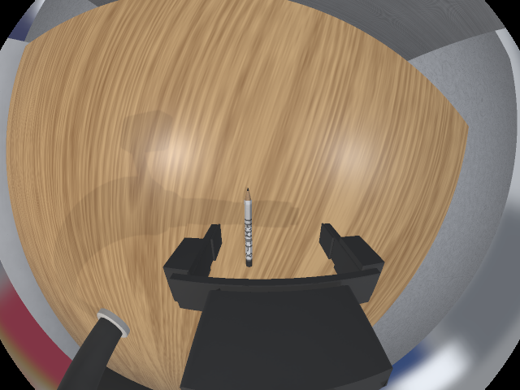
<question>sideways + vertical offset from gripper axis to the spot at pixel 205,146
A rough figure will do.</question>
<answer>6 centimetres to the left and 8 centimetres up</answer>
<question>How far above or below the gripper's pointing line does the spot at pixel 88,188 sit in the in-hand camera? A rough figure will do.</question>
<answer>4 centimetres up</answer>
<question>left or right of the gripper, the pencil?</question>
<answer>Left</answer>
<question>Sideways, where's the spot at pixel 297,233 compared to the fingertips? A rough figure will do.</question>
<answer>3 centimetres to the right</answer>
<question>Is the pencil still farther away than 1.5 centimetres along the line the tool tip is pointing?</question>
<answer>Yes</answer>
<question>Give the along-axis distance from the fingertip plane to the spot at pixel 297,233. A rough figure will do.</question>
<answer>Approximately 4 centimetres</answer>
